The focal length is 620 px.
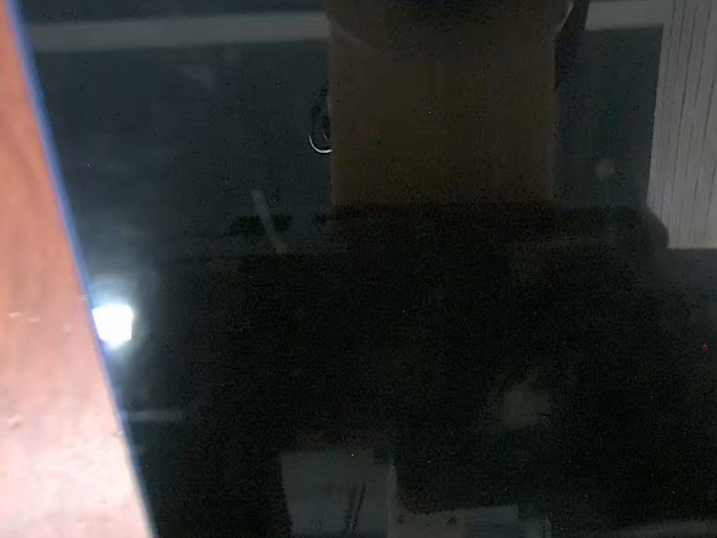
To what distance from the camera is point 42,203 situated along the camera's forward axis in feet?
0.515

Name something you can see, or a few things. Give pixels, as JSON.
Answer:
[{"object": "blue-rimmed phone", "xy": [481, 144]}]

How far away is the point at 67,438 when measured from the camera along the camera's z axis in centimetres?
17.7

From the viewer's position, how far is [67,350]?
0.169 metres

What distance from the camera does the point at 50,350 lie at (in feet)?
0.555

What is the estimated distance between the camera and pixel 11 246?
161 mm

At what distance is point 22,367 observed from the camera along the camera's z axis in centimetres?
17.1
